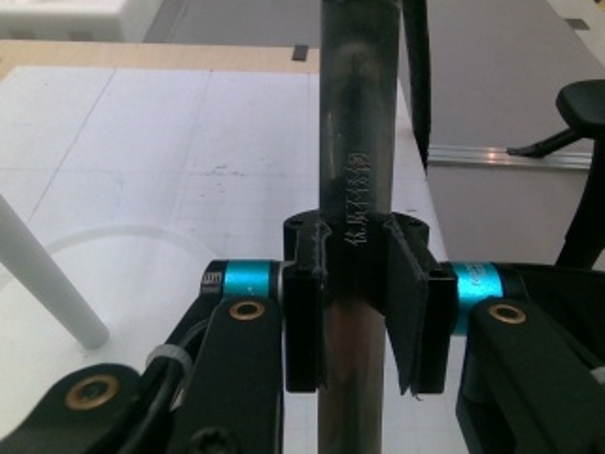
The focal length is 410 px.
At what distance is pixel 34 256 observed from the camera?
0.697 ft

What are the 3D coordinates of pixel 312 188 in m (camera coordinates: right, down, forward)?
(0.010, -0.038, 0.405)

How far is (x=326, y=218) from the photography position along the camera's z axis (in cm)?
9.5

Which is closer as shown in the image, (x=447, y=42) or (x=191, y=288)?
(x=191, y=288)

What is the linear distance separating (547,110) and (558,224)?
0.591 meters

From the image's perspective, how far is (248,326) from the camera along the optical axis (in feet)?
0.213

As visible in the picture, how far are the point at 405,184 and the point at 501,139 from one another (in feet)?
3.895

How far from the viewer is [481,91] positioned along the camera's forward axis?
159.3 centimetres

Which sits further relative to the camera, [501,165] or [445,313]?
[501,165]

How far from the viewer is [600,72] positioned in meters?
1.725

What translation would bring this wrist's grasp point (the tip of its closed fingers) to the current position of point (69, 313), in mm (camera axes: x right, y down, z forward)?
(-155, 45, 139)

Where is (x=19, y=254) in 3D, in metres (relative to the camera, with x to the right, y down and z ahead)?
(-0.140, 0.014, 0.206)

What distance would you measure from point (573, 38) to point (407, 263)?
2414mm

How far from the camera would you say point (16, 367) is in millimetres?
278

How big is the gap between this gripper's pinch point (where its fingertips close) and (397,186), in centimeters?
31.1

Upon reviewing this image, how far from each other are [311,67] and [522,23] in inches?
77.10

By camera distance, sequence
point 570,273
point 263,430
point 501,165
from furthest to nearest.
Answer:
point 501,165, point 570,273, point 263,430

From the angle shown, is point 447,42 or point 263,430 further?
point 447,42

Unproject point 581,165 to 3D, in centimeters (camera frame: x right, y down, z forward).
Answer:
(92.7, -20.4, 133.2)

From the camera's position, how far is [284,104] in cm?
49.2

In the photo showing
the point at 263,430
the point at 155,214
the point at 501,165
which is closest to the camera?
the point at 263,430

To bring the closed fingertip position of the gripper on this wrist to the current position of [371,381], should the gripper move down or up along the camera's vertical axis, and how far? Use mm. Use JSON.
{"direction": "down", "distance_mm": 30}

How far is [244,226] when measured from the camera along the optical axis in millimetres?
373

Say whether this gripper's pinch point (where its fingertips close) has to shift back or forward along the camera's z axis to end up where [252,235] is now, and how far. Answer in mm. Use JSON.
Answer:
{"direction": "forward", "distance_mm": 254}

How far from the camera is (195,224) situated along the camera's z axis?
37.2cm

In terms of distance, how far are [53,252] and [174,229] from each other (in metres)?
0.097
